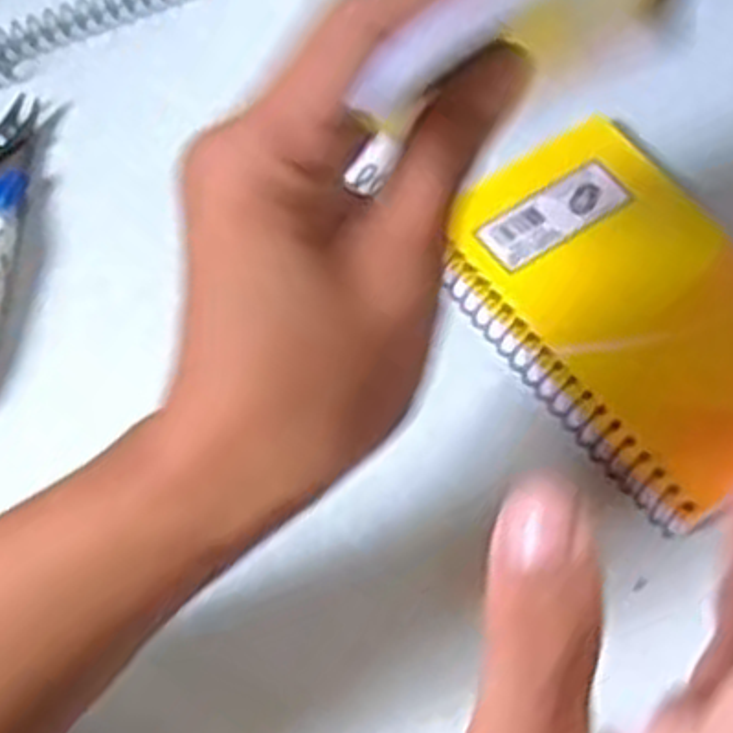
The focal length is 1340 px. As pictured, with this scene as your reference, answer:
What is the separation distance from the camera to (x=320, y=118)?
271 millimetres

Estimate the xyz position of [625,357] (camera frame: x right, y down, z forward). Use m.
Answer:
(0.078, -0.003, 0.408)

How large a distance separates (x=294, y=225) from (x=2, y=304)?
7.17 inches

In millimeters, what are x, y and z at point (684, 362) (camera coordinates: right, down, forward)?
(96, -1, 406)

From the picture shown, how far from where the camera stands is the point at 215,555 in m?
0.302

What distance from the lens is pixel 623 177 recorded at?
1.454 ft

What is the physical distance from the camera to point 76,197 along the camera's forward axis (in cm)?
45.8

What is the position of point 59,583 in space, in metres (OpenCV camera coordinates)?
(-0.067, 0.047, 0.289)

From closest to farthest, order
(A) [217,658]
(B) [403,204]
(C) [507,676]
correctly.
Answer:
(C) [507,676], (B) [403,204], (A) [217,658]

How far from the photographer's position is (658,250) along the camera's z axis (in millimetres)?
427

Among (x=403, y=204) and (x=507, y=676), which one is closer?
(x=507, y=676)

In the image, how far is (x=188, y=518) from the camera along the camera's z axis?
28.6 cm

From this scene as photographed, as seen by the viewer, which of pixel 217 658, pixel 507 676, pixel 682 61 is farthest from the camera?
pixel 682 61

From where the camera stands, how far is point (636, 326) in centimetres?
41.3

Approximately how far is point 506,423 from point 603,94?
0.135 meters

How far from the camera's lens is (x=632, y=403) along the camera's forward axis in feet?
1.316

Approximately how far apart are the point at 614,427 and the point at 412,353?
0.426 feet

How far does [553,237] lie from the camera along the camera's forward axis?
43.2cm

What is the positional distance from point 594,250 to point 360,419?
0.541ft

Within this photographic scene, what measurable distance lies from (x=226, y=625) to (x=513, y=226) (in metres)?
0.156

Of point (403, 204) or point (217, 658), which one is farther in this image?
point (217, 658)

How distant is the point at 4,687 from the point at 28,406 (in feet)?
0.473
